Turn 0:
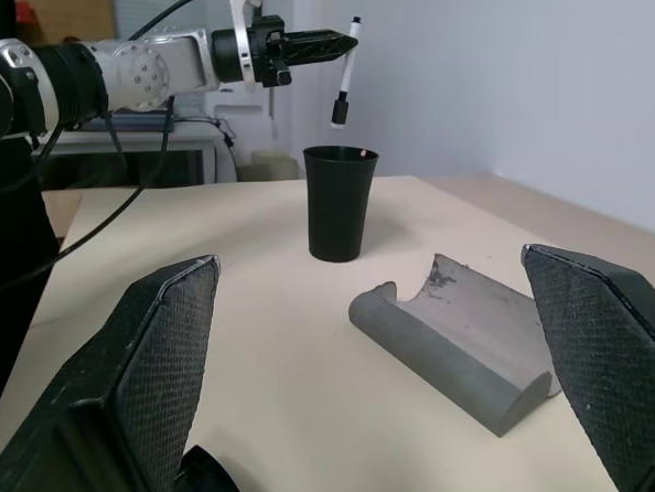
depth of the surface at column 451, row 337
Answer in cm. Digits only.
33.9
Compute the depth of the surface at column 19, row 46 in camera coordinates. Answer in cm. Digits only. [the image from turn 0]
29.8
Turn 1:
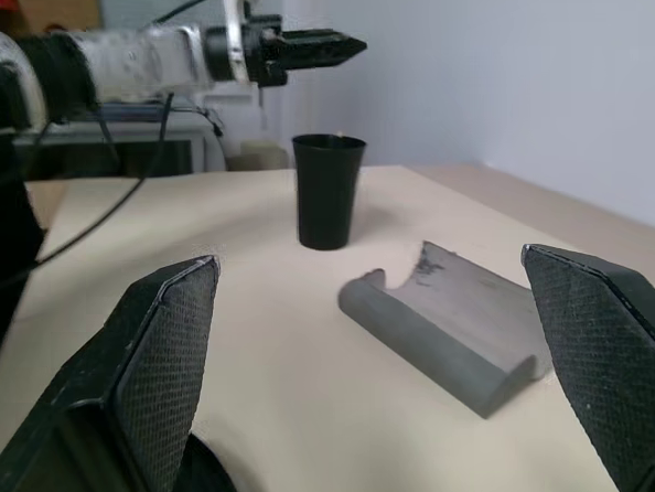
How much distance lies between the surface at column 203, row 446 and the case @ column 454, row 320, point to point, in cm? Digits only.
22.4
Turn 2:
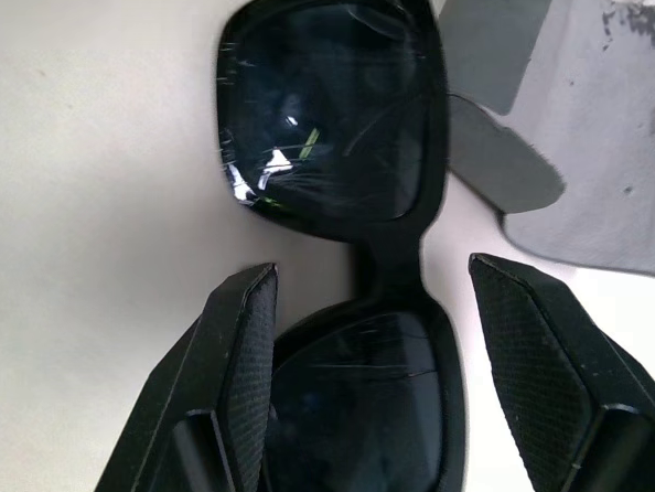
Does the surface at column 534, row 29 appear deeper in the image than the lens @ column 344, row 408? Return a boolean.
True
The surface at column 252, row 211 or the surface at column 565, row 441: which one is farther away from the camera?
surface at column 252, row 211
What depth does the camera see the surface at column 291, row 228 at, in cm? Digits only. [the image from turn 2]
10.0
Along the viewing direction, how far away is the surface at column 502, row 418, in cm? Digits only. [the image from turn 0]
25.7
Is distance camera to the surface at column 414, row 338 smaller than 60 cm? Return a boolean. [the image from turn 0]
True
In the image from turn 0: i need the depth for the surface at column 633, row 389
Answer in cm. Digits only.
6.6
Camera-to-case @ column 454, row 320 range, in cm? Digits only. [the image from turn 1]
35.2
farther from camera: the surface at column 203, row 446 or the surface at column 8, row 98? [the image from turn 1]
surface at column 8, row 98
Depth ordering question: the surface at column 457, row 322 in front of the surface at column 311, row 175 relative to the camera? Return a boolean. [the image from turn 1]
True
